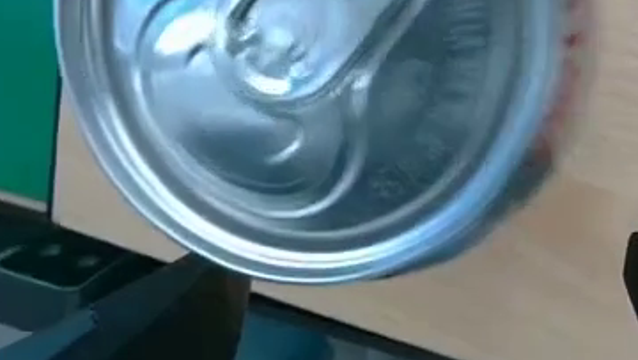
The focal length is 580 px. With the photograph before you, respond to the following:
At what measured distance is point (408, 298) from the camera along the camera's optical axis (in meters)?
0.197

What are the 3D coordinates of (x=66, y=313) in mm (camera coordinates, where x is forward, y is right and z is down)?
(246, -100, 53)

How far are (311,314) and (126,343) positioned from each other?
0.153 metres

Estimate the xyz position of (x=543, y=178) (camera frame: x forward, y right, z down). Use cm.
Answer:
(17.2, 7.0, -0.1)

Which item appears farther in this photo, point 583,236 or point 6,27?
point 6,27

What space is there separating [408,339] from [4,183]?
233 millimetres

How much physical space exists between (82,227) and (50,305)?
37 millimetres

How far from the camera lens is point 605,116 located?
0.161 meters

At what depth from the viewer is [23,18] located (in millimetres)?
296

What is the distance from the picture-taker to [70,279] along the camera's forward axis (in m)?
0.250

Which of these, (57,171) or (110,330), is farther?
(57,171)

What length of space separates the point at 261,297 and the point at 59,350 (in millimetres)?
153

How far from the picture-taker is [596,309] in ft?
0.576

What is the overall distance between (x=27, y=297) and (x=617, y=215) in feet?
0.743

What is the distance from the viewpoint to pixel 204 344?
0.290 ft

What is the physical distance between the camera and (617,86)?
0.518ft

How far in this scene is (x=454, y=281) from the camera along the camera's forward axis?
18.9cm

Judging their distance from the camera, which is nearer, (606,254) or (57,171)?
(606,254)

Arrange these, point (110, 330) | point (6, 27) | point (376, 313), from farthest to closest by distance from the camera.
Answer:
point (6, 27), point (376, 313), point (110, 330)

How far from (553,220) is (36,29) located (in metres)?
0.254

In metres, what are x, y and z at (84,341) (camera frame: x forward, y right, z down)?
(0.069, -0.026, 0.018)

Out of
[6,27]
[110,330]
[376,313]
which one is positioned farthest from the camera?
[6,27]

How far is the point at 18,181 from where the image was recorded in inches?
12.53
